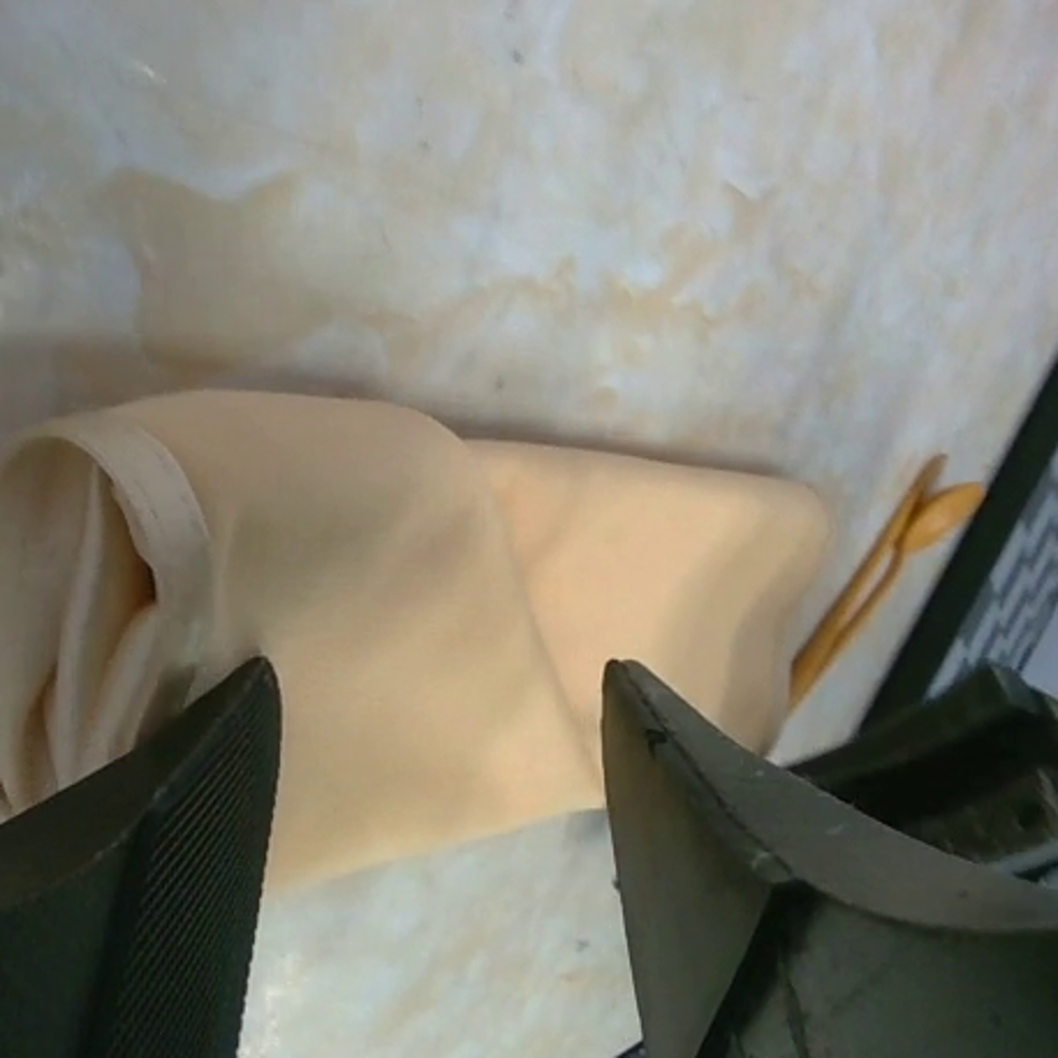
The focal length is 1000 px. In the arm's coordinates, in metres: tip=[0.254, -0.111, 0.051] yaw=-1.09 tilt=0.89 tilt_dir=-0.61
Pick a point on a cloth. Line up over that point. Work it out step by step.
Cloth: pixel (211, 531)
Where the gripper would land: (344, 631)
Offset right in the picture ≈ -0.025 m
Offset up in the picture ≈ 0.029 m
Picture right, in the arm's axes = (cos(yaw), sin(yaw)) = (cos(-1.09), sin(-1.09)) = (0.462, -0.887)
Picture up, in the arm's axes = (-sin(yaw), cos(yaw)) = (0.887, 0.462)
Move = offset right * picture right + offset up * picture up = -0.025 * (0.462, -0.887) + 0.029 * (0.887, 0.462) = (0.014, 0.036) m
Goal = tip + move = (0.254, -0.111) + (0.014, 0.036) = (0.268, -0.075) m
Distance to move = sqrt(0.014^2 + 0.036^2) = 0.039 m
Lined up before the move (within 0.02 m)? 0.039 >= 0.02, so no
